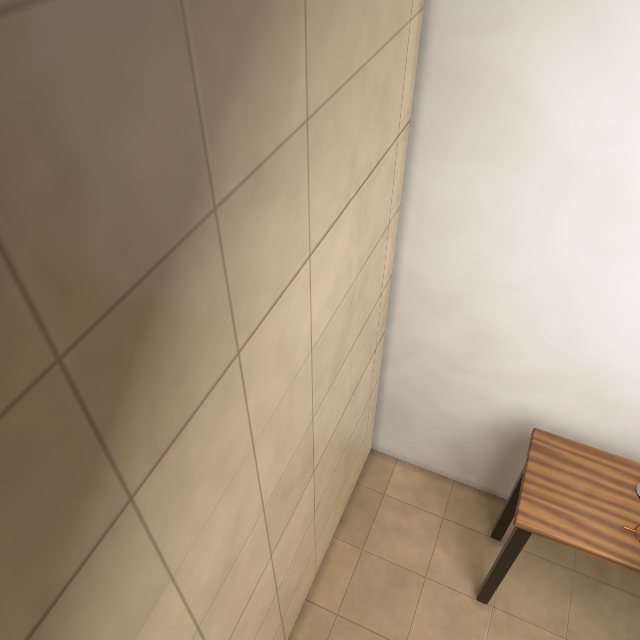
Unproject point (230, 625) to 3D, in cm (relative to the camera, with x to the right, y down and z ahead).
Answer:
(-23.3, 79.5, 141.9)

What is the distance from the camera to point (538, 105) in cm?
144.5

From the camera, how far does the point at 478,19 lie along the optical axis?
1372mm

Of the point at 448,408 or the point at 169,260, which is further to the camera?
the point at 448,408

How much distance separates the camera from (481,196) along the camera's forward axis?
5.523 feet

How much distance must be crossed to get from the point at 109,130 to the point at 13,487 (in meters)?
0.371

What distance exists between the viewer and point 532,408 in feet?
7.203

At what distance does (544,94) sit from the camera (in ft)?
4.664

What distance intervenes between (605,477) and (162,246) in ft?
5.961

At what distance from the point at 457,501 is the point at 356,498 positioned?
0.496 metres

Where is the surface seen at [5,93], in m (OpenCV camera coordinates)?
(-0.244, -0.175, 0.422)

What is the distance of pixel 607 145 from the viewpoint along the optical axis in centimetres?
143.9

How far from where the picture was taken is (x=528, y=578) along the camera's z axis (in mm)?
2420

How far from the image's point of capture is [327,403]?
1694 mm

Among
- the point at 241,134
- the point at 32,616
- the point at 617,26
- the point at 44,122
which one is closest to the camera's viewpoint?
the point at 44,122

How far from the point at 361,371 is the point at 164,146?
59.79 inches

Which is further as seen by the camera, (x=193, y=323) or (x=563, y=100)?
(x=563, y=100)

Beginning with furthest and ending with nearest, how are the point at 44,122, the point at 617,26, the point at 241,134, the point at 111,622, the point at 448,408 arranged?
the point at 448,408 > the point at 617,26 > the point at 111,622 > the point at 241,134 > the point at 44,122

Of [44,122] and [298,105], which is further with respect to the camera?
[298,105]

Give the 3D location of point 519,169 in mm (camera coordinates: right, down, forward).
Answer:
(578, -436, 1579)

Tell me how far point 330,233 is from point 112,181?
0.728 meters

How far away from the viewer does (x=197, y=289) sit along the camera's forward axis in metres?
0.773

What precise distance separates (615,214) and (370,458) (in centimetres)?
175.0
